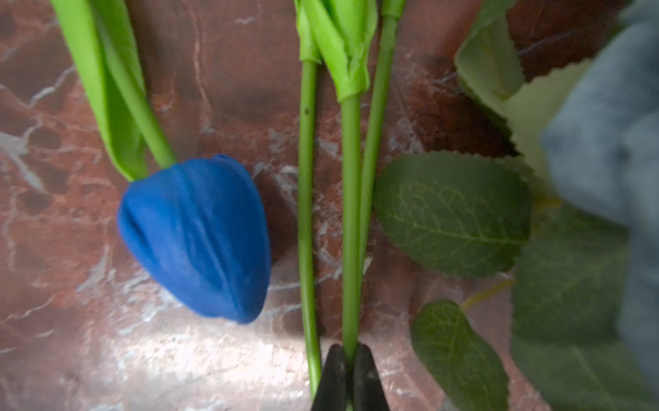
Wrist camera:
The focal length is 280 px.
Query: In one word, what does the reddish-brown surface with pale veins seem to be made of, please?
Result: Marble
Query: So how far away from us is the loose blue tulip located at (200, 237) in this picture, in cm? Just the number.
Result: 7.1
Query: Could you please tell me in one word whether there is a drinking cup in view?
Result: No
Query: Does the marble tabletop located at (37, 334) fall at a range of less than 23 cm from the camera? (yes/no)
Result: yes
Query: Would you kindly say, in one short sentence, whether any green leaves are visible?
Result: Yes, there are green leaves in view.
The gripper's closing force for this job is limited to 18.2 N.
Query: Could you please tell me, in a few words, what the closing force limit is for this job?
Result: 18.2 N
